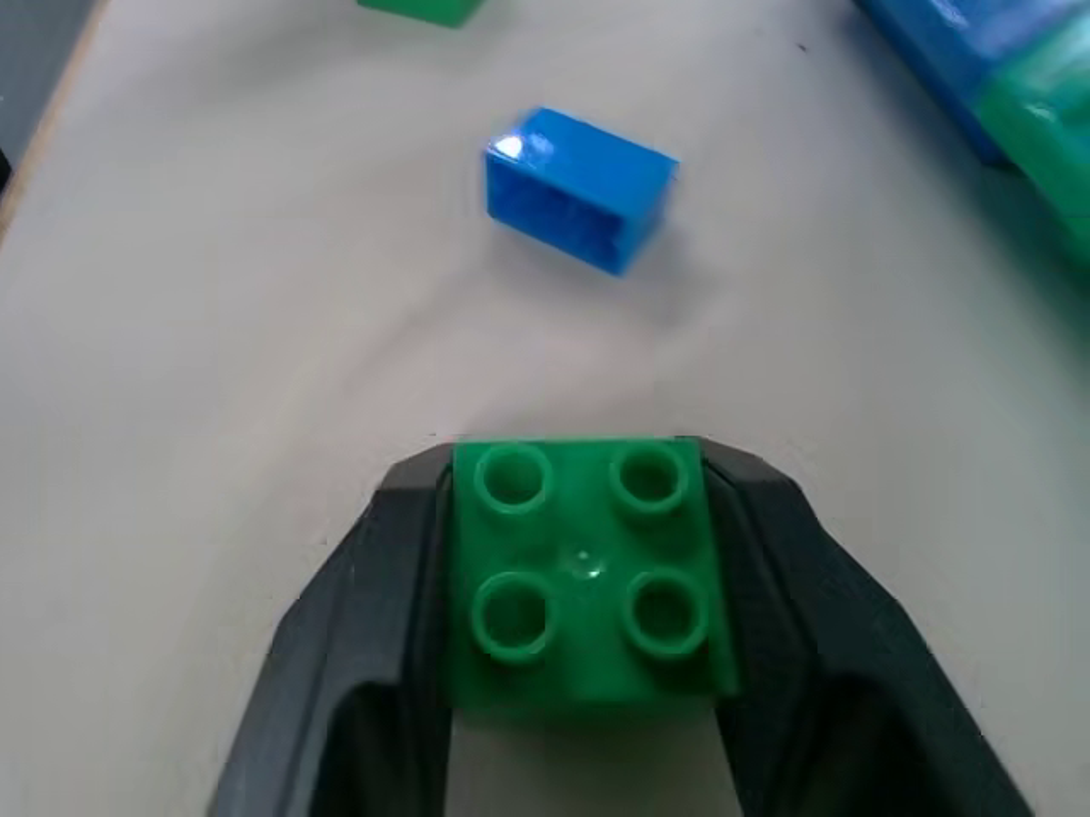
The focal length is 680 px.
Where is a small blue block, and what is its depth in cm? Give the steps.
Pixel: (569, 182)
Endpoints: (548, 242), (597, 128)
Size in the image = √((597 − 548)² + (242 − 128)²) = 124 px
Physical size ≈ 2.2 cm
Depth = focal length × physical size / size in the image = 680 × 2.2 / 124 = 12.1 cm
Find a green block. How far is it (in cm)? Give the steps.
Pixel: (588, 611)
Endpoints: (587, 442), (594, 716)
Size in the image = √((594 − 587)² + (716 − 442)²) = 274 px
Physical size ≈ 3.1 cm
Depth = focal length × physical size / size in the image = 680 × 3.1 / 274 = 7.7 cm
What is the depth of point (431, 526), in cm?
7.1
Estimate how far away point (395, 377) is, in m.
0.114
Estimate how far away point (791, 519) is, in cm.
7.0
